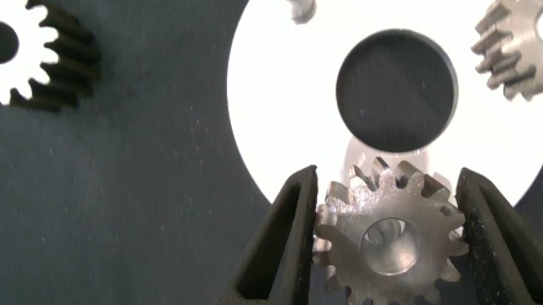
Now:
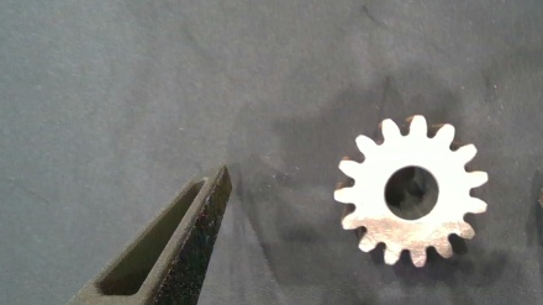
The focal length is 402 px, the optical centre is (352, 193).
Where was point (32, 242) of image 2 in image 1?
out of view
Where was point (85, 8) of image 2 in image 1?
out of view
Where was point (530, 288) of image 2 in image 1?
[186, 107]
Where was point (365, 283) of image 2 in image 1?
[55, 153]
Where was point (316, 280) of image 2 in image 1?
[14, 165]
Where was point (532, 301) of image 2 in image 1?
[193, 117]
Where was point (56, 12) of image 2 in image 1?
out of view
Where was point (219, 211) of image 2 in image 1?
on the gripper
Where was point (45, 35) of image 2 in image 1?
out of view
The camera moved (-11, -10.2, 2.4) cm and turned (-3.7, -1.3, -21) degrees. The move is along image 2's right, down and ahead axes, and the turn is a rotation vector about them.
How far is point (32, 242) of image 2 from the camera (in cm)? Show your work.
Match in image 1: out of view, so can't triangulate
Depth ≈ 14.2 cm
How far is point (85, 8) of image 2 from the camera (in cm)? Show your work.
Match in image 1: out of view, so can't triangulate
Depth ≈ 13.0 cm
